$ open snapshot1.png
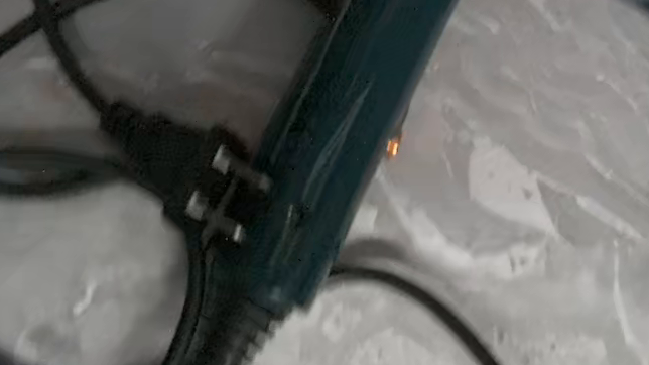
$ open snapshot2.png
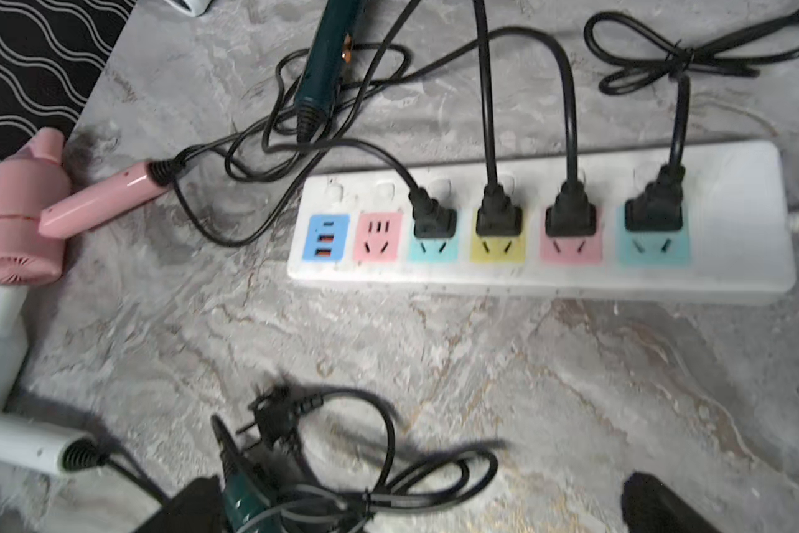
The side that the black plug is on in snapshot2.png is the right.
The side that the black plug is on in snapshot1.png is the left.
